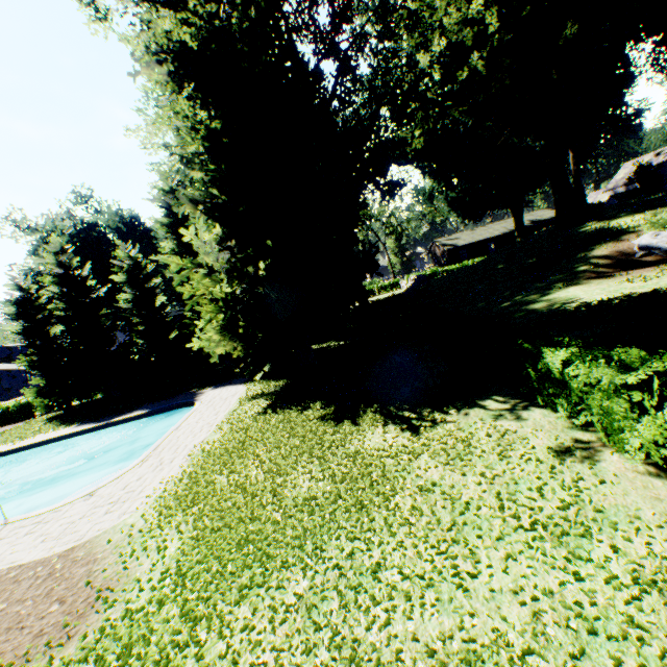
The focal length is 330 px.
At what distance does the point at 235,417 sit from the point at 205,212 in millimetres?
9538

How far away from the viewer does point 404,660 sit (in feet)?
13.5

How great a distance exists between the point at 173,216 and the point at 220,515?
79.8 ft

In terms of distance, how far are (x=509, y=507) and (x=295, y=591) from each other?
3.89 m

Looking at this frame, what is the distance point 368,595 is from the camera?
16.3 ft

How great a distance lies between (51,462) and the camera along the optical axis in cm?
2130

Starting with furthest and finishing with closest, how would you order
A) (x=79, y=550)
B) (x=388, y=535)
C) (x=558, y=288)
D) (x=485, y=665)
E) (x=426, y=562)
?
(x=558, y=288), (x=79, y=550), (x=388, y=535), (x=426, y=562), (x=485, y=665)

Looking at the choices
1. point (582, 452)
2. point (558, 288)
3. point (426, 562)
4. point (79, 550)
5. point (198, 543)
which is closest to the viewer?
point (426, 562)

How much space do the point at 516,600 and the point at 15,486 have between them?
2934cm

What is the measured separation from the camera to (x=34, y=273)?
1513 inches

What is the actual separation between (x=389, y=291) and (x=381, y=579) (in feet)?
185

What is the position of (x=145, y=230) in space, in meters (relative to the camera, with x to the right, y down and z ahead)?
(-26.21, -14.30, 46.47)

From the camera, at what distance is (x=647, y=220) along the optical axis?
2211 cm

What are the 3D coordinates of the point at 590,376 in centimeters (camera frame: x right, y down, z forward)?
(486, 82, 631)

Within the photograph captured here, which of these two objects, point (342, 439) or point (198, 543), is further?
point (342, 439)

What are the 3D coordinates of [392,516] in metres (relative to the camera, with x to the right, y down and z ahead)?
(1.15, 3.56, 6.50)

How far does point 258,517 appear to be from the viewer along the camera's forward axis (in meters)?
7.52

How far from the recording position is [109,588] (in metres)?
6.69

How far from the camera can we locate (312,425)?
38.3ft

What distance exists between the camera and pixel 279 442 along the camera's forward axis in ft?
36.1

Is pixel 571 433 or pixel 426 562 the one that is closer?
pixel 426 562

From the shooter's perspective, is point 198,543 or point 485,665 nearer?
point 485,665

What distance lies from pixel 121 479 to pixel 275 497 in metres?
7.12
